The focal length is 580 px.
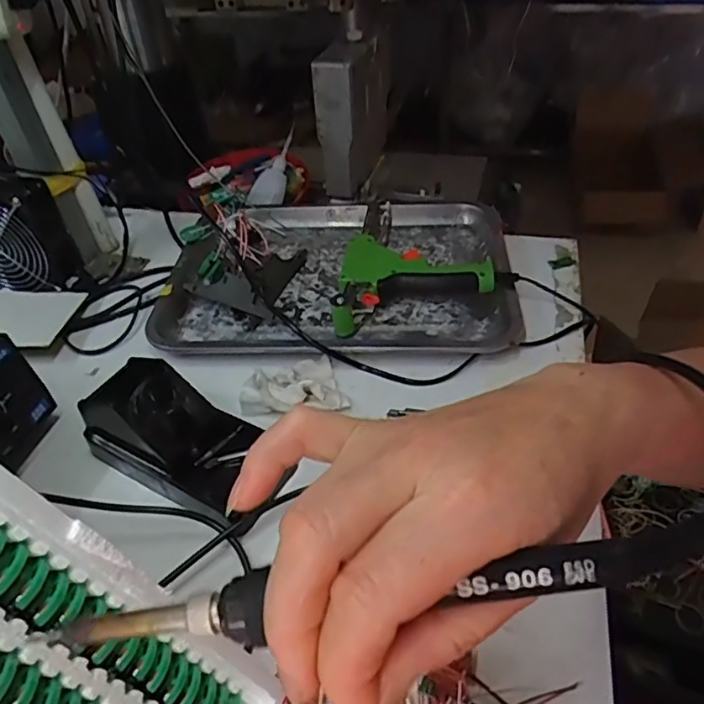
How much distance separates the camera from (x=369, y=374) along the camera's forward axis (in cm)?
50.8

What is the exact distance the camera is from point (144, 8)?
2.406 ft

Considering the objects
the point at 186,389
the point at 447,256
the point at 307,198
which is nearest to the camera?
the point at 186,389

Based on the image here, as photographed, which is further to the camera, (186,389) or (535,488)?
(186,389)

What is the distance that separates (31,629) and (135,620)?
7.1 cm

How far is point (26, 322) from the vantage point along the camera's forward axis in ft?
1.81

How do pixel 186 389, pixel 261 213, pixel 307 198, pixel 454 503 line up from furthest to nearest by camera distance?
pixel 307 198
pixel 261 213
pixel 186 389
pixel 454 503

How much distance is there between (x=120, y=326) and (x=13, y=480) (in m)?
0.38

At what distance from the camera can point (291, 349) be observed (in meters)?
0.52

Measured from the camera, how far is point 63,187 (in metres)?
0.60

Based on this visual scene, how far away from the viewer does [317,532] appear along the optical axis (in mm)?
156

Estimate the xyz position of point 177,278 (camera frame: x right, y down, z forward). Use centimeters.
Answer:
(-18.0, -7.6, 60.3)

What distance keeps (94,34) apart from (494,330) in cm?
61.6

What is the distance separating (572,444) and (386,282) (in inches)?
15.33

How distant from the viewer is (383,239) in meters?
0.66

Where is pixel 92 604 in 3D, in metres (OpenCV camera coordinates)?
(-0.110, 0.108, 0.249)

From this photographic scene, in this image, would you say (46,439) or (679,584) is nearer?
(46,439)

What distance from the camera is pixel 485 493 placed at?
16.4cm

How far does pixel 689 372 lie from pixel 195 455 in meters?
0.33

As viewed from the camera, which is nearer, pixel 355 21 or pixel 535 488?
pixel 535 488

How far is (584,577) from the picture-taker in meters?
0.16

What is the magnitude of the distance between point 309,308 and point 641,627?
1.447 feet

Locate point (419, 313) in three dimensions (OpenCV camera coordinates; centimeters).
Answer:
(6.6, -3.7, 56.8)
